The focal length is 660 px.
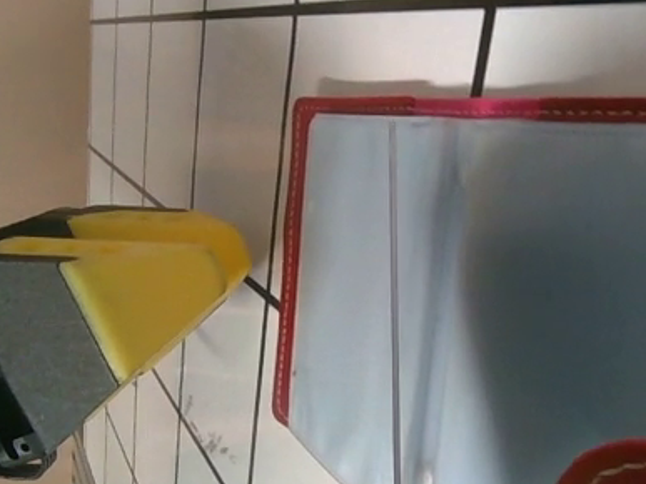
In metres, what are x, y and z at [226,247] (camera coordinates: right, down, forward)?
(-0.030, 0.002, 0.210)

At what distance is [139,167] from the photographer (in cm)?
42.7

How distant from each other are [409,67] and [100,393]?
11.8 centimetres

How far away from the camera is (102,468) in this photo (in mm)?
579

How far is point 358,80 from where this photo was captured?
0.623ft

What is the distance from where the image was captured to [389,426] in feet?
0.505

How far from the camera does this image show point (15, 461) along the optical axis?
197 millimetres

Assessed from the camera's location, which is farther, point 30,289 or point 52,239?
point 52,239

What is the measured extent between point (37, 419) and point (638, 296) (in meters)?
0.161

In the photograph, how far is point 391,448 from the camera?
15.2 cm

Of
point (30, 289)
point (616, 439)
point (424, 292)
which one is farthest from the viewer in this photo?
point (30, 289)

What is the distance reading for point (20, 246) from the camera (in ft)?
0.638

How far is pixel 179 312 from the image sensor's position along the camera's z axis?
0.611 feet

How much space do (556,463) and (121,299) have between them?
0.389 ft

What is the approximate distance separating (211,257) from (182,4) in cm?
19.5

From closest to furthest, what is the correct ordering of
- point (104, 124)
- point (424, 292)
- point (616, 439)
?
point (616, 439) < point (424, 292) < point (104, 124)

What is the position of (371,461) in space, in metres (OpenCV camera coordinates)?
(0.012, 0.055, 0.160)

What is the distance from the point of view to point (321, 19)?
21.0cm

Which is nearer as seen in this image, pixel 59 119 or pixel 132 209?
pixel 132 209

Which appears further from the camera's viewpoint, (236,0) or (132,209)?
(236,0)

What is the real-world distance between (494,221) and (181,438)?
0.912 ft

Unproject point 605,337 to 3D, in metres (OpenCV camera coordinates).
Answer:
(0.046, 0.015, 0.102)
